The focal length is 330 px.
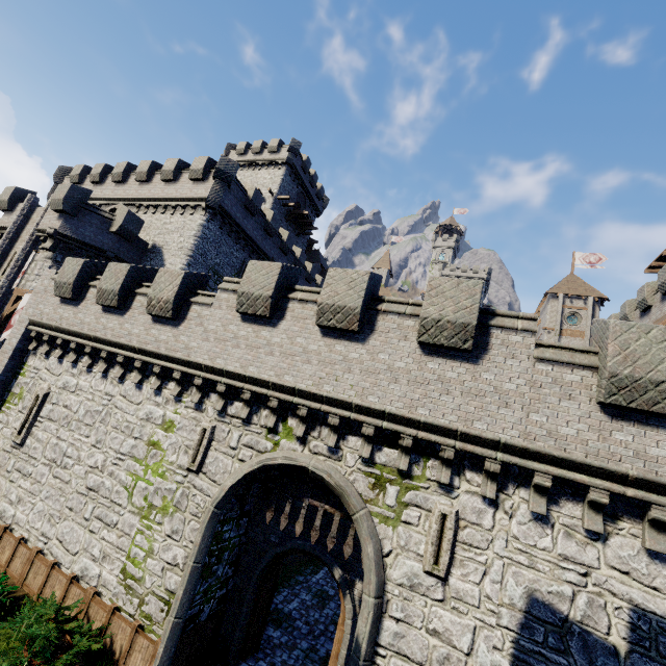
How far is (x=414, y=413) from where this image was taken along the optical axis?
8.38 meters

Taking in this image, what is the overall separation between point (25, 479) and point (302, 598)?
12181 mm

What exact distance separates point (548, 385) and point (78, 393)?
16.2 meters

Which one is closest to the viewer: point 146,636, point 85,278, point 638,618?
point 638,618

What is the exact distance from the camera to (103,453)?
11906 mm

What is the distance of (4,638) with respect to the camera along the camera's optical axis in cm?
898

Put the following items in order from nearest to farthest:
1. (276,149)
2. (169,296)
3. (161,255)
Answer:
(169,296)
(161,255)
(276,149)

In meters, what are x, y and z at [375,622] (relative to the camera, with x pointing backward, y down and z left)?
(-7.49, 6.52, -0.95)

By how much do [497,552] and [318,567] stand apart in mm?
13130

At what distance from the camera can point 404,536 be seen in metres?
8.00

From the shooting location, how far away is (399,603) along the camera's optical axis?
7.59 metres

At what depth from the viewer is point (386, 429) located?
8.57m

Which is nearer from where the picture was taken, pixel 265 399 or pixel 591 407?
pixel 591 407

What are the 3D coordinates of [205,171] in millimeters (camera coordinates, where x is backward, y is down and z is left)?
(-24656, -11981, 9439)

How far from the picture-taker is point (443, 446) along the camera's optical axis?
8023 mm

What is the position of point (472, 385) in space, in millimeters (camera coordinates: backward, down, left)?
(-8156, 1287, -3428)

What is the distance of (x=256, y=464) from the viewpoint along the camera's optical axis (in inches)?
378

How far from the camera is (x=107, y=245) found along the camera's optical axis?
883 inches

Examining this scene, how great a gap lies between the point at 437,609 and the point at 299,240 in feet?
143

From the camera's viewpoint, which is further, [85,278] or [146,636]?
[85,278]

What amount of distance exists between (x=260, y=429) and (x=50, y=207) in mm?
22662

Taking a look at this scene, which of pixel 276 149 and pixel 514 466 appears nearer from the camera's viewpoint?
pixel 514 466

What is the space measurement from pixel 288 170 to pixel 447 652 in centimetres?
4436
